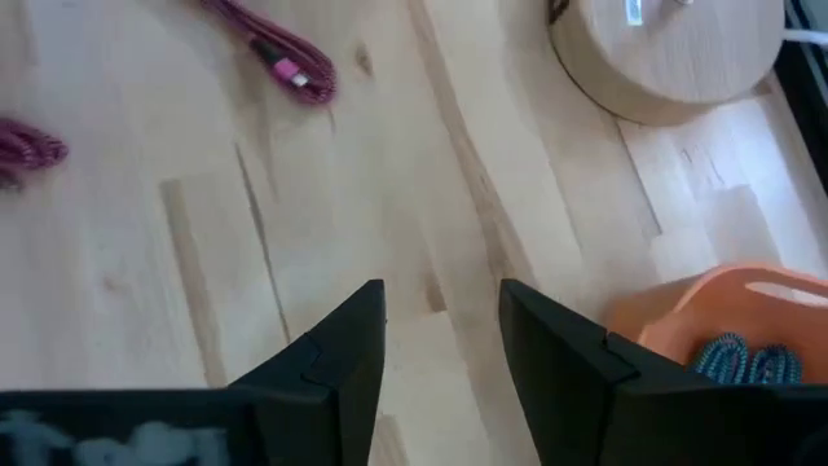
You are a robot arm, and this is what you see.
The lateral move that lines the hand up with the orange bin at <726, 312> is 17.6cm to the right.
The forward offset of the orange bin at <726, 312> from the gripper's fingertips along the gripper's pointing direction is 11.9cm.
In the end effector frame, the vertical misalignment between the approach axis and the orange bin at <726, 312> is 7.7cm down.
